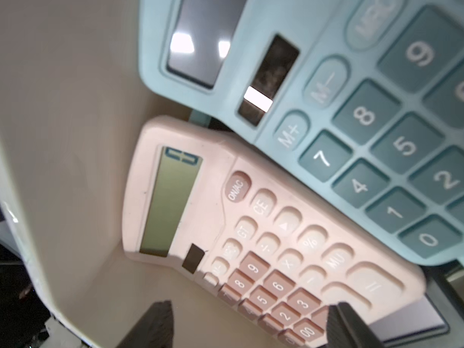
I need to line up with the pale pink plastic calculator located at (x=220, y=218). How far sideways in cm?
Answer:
About 2.0 centimeters to the left.
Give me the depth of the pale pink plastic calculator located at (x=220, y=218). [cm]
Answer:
I'd say 13.7 centimeters.
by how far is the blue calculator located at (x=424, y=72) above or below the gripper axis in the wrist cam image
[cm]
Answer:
7.9 centimeters up relative to the gripper axis.
